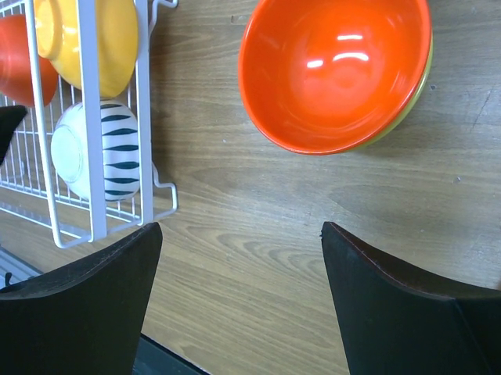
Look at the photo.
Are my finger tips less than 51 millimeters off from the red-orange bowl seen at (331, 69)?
no
